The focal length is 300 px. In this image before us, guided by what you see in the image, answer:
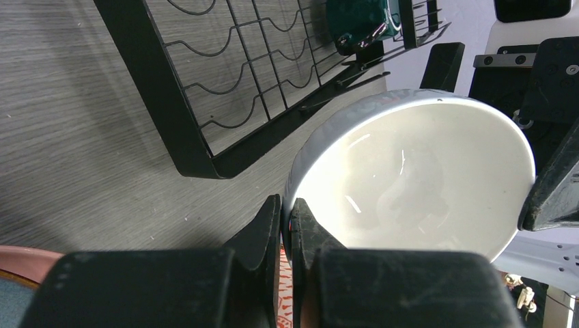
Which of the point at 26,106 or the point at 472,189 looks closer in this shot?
the point at 472,189

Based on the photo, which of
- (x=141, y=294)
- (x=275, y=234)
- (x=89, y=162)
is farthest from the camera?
(x=89, y=162)

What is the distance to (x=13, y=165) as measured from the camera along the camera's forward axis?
0.178m

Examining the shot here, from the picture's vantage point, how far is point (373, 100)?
120 mm

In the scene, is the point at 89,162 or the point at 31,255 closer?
the point at 31,255

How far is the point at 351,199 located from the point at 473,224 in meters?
0.068

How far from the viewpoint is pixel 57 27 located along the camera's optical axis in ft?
0.639

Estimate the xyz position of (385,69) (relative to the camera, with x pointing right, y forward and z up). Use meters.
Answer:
(0.235, 0.720, 0.234)

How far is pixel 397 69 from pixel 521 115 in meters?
0.562

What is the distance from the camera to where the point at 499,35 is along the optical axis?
215 millimetres

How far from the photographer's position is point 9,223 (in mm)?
177

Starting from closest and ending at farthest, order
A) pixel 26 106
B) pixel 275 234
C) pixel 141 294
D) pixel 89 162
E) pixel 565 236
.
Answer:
pixel 141 294, pixel 275 234, pixel 26 106, pixel 89 162, pixel 565 236

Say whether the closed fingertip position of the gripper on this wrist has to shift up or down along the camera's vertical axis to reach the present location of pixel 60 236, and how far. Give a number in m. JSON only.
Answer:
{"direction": "down", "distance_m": 0.030}

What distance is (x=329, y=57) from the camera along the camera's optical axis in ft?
1.452

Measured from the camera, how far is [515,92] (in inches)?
8.07

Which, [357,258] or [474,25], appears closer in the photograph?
[357,258]

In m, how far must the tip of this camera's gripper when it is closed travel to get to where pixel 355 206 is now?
0.044

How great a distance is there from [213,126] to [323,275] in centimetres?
28.1

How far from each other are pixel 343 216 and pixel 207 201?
0.171 metres

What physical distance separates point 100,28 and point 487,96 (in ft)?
0.961

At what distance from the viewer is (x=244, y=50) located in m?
0.306

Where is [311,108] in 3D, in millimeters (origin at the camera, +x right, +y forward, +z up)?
(24, 332, 63)

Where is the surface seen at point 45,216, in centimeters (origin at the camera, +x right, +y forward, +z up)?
(-16.0, 19.1, -3.4)

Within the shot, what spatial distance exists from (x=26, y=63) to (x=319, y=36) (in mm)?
338

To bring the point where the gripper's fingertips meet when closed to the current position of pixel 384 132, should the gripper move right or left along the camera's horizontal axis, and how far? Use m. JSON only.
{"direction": "right", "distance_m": 0.051}

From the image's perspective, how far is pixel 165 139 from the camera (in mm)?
230

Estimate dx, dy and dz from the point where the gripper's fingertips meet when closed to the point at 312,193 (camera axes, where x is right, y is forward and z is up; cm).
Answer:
(1.5, 0.3, 0.3)
